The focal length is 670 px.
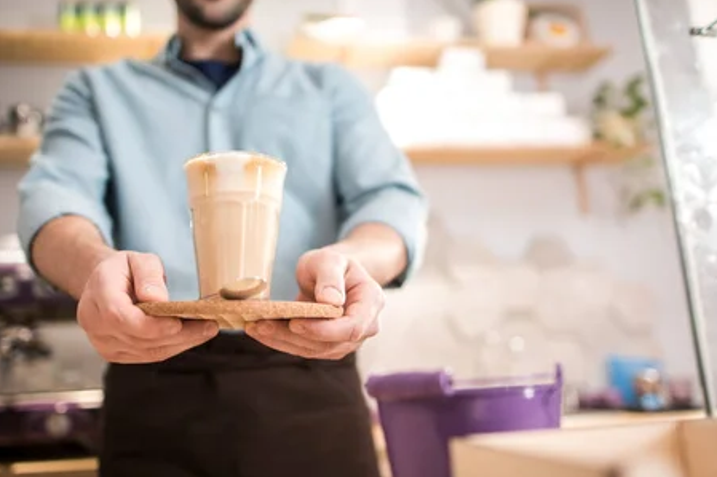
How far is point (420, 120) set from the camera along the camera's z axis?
2.78 metres

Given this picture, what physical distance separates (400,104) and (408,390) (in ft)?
6.98

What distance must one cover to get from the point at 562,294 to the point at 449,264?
21.7 inches

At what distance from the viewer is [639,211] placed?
3335 millimetres

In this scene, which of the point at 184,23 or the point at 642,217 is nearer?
the point at 184,23

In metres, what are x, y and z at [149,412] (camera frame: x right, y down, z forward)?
(-0.37, 0.31, 1.15)

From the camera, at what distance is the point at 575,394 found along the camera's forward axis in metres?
2.76

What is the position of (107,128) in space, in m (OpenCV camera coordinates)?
(-0.51, -0.22, 1.34)

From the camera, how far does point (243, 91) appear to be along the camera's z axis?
4.83 feet

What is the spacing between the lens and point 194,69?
58.6 inches

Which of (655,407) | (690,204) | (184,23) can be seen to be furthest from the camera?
(655,407)

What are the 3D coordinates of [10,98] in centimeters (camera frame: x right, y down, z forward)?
(-150, -61, 282)

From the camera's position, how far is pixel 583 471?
36 centimetres

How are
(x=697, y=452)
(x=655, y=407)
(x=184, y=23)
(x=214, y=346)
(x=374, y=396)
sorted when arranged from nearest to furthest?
(x=697, y=452) → (x=374, y=396) → (x=214, y=346) → (x=184, y=23) → (x=655, y=407)

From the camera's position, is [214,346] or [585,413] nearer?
[214,346]

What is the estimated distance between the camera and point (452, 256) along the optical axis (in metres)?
3.09

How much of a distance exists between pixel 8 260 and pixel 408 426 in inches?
73.8

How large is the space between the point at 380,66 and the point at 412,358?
134 centimetres

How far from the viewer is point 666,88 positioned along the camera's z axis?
1043 mm

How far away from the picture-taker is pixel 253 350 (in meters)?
1.21

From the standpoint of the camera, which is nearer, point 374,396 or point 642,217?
point 374,396

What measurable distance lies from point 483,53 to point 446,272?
0.99 meters

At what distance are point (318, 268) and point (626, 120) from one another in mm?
2612
